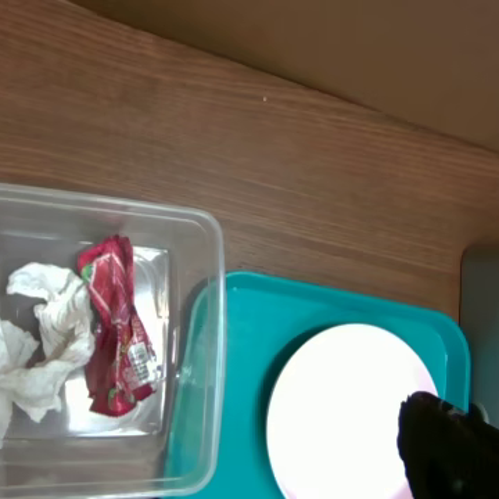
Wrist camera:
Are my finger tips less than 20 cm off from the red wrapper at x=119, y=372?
No.
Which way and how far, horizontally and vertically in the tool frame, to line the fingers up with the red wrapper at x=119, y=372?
Left by 5.2 cm; down by 16.1 cm.
